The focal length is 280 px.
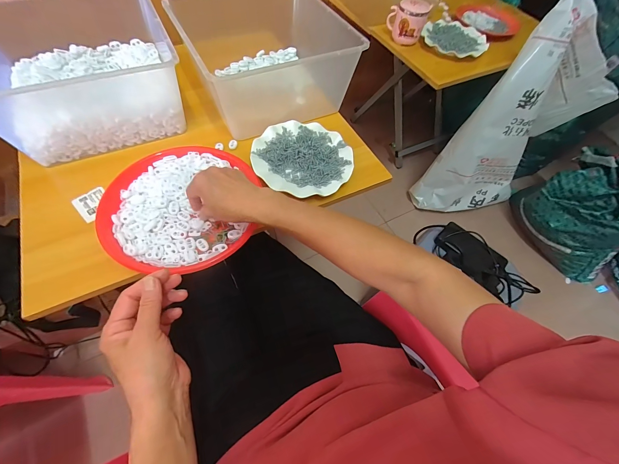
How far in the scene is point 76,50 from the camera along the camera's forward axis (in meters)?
0.540

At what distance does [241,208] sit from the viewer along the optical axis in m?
0.349

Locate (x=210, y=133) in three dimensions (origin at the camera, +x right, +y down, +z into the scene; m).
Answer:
(-0.195, -0.193, 0.545)

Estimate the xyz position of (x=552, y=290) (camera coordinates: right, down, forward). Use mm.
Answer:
(865, 208, 992)

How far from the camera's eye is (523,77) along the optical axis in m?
0.681

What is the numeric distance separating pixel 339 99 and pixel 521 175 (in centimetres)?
91.8

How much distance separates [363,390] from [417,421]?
7.7 centimetres

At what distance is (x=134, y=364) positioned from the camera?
9.72 inches

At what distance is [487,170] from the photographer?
901mm

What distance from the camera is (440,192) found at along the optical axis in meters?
0.980

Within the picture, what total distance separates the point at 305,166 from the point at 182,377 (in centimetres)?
37.0

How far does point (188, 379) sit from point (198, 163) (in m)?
0.338

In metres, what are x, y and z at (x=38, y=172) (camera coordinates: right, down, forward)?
(-0.452, -0.100, 0.464)

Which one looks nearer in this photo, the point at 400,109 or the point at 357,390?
the point at 357,390

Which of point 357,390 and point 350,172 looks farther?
point 350,172

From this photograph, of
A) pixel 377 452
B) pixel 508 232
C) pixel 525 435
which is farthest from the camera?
pixel 508 232

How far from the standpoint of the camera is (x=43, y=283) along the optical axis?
1.284ft

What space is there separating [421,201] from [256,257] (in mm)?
770

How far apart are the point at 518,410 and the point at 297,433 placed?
0.191 metres

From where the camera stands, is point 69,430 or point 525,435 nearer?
point 525,435

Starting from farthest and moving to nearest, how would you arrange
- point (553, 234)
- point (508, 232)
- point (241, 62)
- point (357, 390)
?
1. point (508, 232)
2. point (553, 234)
3. point (241, 62)
4. point (357, 390)

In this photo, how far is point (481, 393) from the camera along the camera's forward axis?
0.197m

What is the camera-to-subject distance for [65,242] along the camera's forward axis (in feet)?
1.439
